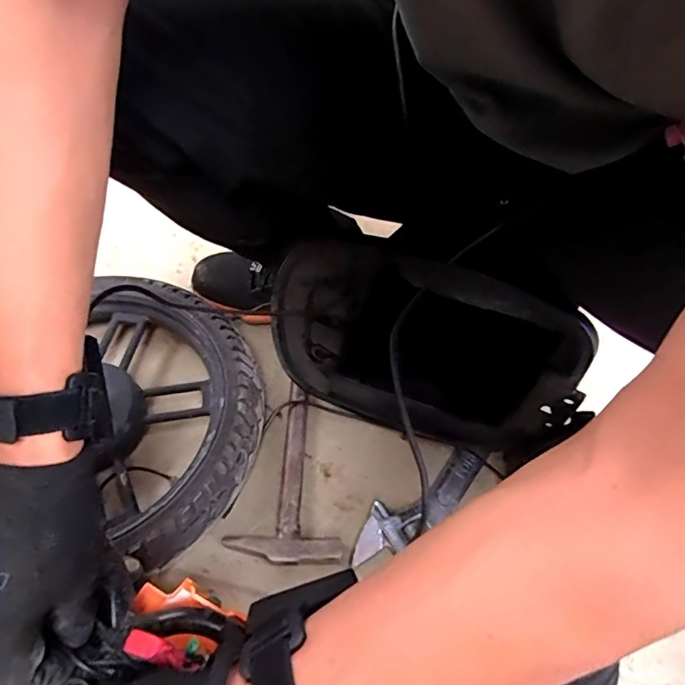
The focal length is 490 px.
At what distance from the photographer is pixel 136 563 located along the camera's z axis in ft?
1.422

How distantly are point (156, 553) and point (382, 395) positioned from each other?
11.19 inches

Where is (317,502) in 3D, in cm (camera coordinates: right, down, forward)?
(-2.8, 17.8, 54.7)

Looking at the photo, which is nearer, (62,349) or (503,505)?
(503,505)

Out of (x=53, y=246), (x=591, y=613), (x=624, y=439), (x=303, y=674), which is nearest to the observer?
(x=591, y=613)

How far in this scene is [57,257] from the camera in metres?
0.240

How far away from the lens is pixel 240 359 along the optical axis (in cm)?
56.7

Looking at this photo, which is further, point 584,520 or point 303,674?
point 303,674

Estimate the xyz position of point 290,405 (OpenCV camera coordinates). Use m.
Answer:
(-0.062, 0.075, 0.586)

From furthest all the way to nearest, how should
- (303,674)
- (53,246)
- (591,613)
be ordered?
1. (53,246)
2. (303,674)
3. (591,613)

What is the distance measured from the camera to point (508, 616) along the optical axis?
183 mm

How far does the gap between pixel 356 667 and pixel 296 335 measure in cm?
37.1

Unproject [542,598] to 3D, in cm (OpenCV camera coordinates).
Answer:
(7.4, 9.4, 18.1)

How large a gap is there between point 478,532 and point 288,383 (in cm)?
43.5

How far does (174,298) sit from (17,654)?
0.435m

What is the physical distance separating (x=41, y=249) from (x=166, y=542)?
33.0 centimetres

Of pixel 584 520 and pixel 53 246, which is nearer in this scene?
pixel 584 520

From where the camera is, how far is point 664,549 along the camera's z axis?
0.546 ft

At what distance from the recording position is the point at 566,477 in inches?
8.08

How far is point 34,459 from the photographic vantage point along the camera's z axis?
0.807ft

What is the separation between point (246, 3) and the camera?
1.046 ft

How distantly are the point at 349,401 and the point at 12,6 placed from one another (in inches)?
18.69

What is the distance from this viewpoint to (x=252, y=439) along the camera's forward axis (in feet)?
1.756
